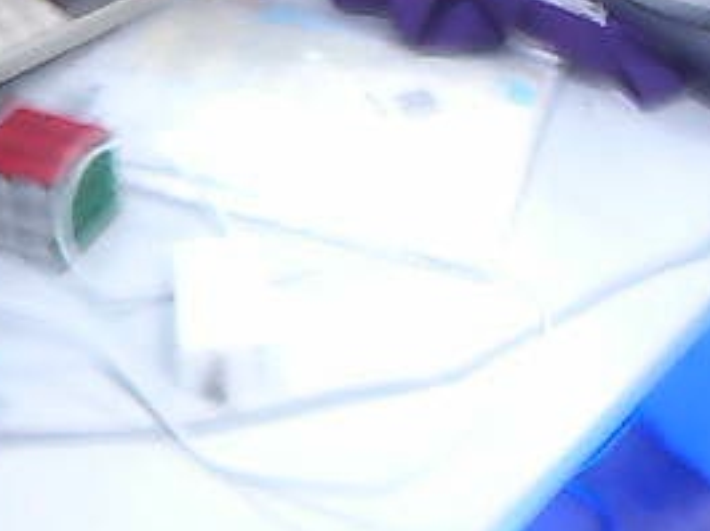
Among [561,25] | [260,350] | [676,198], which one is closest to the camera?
[260,350]

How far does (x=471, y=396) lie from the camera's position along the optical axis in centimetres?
61.1

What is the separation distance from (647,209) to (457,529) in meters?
0.26

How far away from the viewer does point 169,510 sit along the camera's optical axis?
561 millimetres

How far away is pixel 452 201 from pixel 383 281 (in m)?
0.07

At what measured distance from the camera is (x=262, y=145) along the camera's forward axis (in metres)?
0.73

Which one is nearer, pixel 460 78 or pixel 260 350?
pixel 260 350

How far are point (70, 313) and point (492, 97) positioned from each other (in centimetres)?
30.1

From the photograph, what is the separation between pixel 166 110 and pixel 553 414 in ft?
1.03

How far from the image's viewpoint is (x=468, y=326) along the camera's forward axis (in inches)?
25.36

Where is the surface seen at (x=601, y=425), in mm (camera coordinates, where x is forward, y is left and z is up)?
(606, -123, -80)

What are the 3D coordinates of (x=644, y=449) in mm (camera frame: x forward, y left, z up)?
(1137, -270, -171)

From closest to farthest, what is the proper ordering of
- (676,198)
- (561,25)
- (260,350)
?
(260,350) → (676,198) → (561,25)

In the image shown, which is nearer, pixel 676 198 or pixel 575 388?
pixel 575 388

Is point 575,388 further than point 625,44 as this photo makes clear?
No

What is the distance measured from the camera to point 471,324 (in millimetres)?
646

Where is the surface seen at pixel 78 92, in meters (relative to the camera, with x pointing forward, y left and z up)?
(0.768, 0.173, 0.109)

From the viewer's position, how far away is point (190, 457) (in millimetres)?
582

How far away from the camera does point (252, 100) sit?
76.6 cm

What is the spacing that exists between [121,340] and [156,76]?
218mm

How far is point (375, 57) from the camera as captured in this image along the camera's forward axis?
806 mm

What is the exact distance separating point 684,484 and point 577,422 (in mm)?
559

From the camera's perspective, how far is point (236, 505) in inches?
22.16
